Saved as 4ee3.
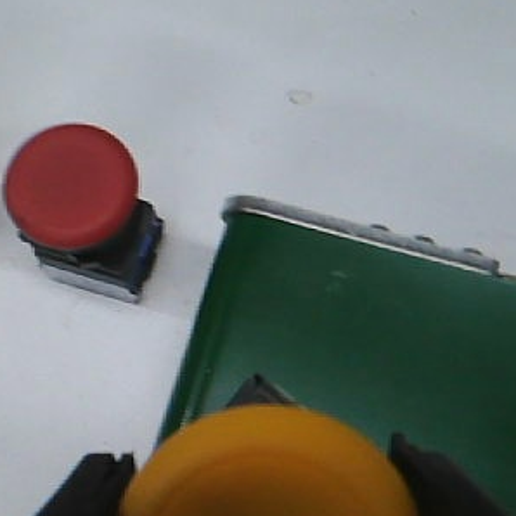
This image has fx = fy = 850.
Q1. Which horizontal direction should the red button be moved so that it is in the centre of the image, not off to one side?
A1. Right

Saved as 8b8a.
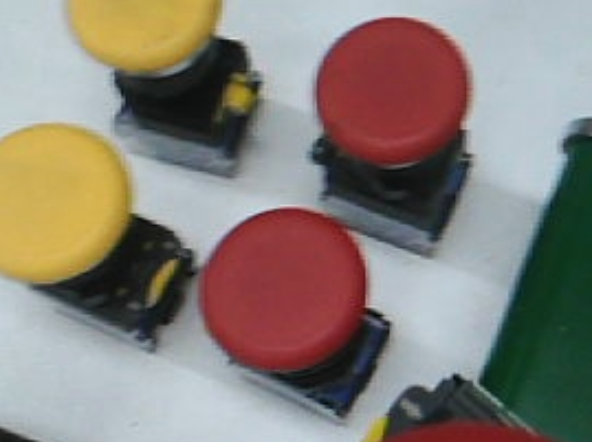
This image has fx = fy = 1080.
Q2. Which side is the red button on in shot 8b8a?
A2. Right

